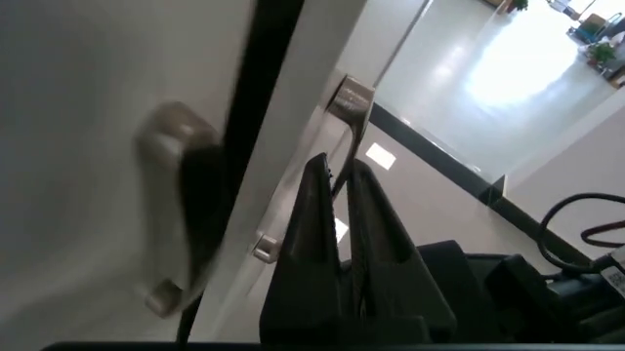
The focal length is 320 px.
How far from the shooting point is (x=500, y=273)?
0.819ft

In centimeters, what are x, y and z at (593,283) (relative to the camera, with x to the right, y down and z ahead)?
(19.3, 7.1, 21.7)

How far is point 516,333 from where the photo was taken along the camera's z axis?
21.9 cm

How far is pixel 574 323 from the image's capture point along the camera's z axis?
21.1 centimetres

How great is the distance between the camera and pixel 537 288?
0.748 feet

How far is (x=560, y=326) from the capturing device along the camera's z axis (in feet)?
0.693

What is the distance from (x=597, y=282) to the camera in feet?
0.711

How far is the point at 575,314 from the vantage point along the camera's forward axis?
0.699ft

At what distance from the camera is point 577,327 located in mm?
209

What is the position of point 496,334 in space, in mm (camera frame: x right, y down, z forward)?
(125, 106, 215)

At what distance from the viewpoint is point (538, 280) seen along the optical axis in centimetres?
23.2

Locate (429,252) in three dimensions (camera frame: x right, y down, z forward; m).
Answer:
(0.086, 0.054, 0.235)
